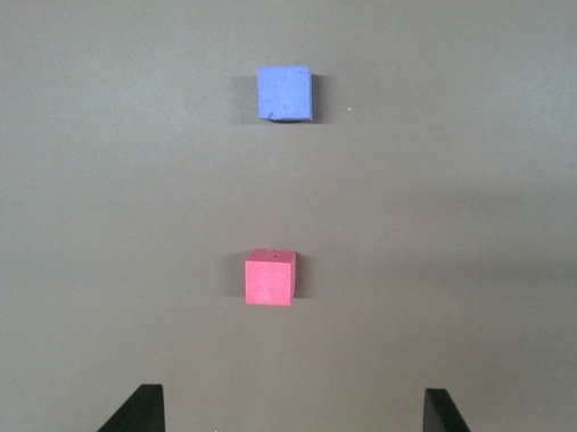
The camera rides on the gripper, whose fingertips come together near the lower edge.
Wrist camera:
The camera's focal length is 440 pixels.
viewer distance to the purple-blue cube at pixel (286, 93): 521 mm
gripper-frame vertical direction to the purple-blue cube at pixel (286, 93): up
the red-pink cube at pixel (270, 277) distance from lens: 574 mm
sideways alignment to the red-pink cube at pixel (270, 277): left 58 mm
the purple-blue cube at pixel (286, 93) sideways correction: left 33 mm
